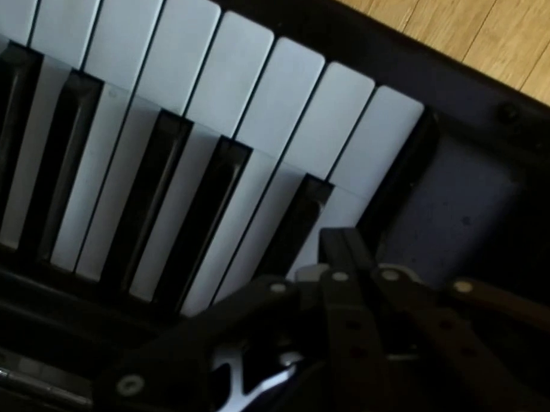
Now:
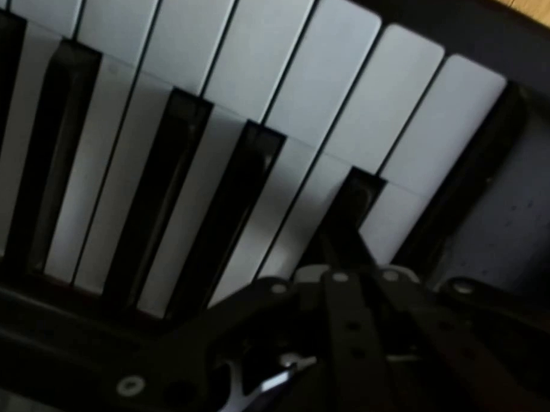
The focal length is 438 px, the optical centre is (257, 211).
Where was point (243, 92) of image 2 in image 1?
[217, 113]
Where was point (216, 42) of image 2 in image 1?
[195, 74]
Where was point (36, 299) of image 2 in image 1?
[43, 284]
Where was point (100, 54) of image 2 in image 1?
[102, 82]
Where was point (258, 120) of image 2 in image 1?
[230, 136]
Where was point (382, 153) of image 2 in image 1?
[330, 163]
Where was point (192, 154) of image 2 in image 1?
[176, 163]
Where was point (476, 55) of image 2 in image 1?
[400, 86]
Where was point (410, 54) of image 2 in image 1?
[348, 84]
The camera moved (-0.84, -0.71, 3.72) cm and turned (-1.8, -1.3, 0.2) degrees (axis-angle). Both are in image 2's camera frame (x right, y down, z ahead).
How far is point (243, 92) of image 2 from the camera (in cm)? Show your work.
In image 1: (217, 113)
Lens distortion: small
Without the rotation = (217, 113) rotated by (1.8, 1.3, -0.2) degrees = (226, 99)
Parallax in x = 226 - 243 = -17 px
Pixels from centre = 226 - 257 = -31 px
Depth = (focal length × move right - pixels from centre × move ahead) / parallax = (438 × (-0.84) - (-31) × 3.72) / (-17) = (-367.92 - (-115.32)) / (-17) = -252.6 / (-17) = 14.9 cm
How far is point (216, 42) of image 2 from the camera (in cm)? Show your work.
In image 1: (195, 74)
Lens distortion: small
Without the rotation = (195, 74) rotated by (1.8, 1.3, -0.2) degrees = (204, 59)
Parallax in y = 59 - 42 = 17 px
Pixels from centre = 59 - 211 = -152 px
Depth = (focal length × move down - pixels from centre × move ahead) / parallax = (438 × (-0.71) - (-152) × 3.72) / 17 = (-310.98 - (-565.44)) / 17 = 254.46 / 17 = 15.0 cm
